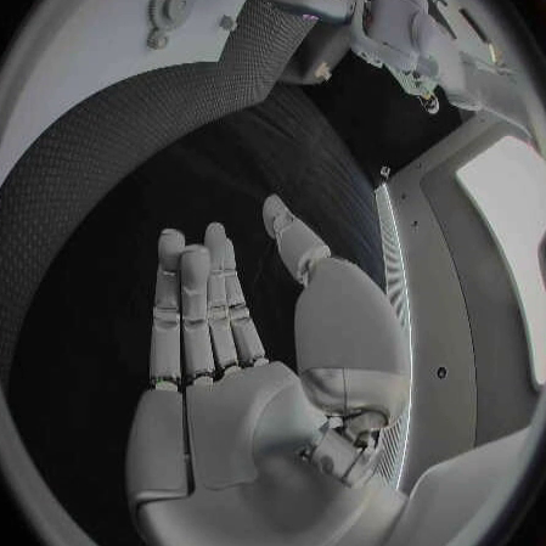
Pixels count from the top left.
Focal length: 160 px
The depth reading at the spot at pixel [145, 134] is 18 centimeters.
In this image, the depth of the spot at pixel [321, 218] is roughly 122 centimeters.
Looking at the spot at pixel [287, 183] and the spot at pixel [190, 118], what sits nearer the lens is the spot at pixel [190, 118].
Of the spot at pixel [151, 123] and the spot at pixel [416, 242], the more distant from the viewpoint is the spot at pixel [416, 242].
